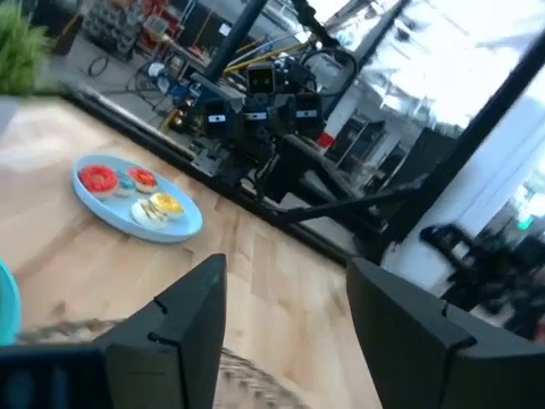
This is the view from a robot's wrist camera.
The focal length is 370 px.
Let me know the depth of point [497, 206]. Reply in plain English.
Measured from the camera, point [497, 206] is 134.3 inches away.
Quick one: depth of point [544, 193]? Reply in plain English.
In this image, the depth of point [544, 193] is roughly 129.2 inches.
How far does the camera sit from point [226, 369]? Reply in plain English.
The range from the camera to point [226, 369] is 12.1 inches.
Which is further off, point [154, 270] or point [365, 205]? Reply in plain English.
From the camera's viewpoint, the farther of point [154, 270] and point [365, 205] is point [365, 205].
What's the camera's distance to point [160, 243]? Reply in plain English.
Relative to the camera, point [160, 243] sits at a depth of 17.6 inches.
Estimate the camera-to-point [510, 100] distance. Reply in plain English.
Point [510, 100] sits 26.5 inches from the camera.
